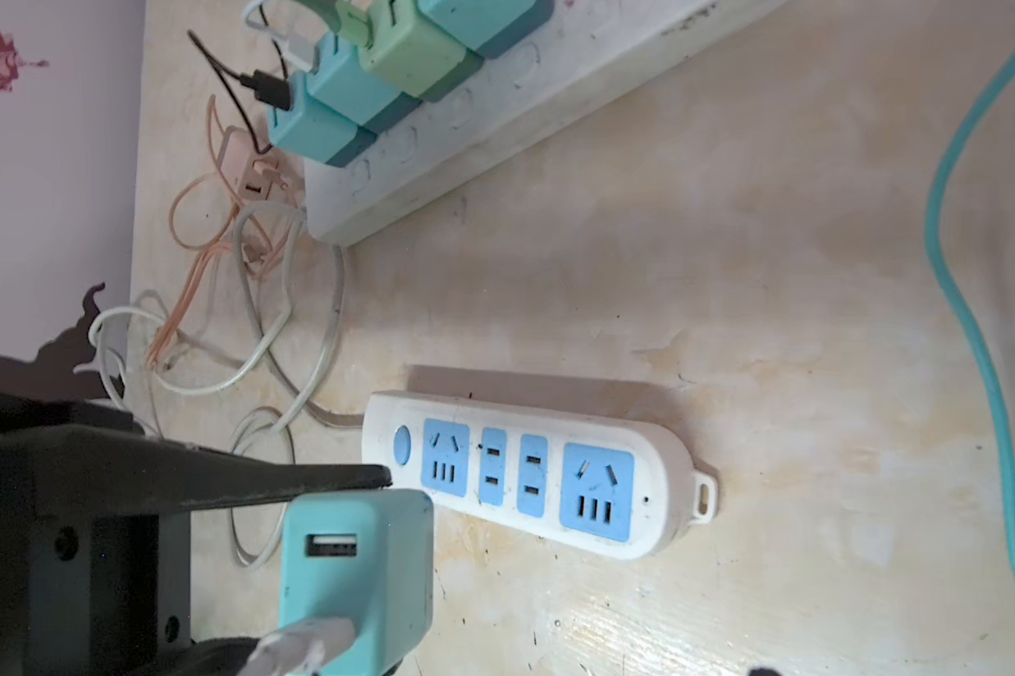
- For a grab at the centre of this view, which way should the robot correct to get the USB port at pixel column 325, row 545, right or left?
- Left.
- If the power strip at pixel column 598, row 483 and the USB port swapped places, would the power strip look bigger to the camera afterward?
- Yes.
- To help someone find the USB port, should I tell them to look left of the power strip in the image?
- Yes.
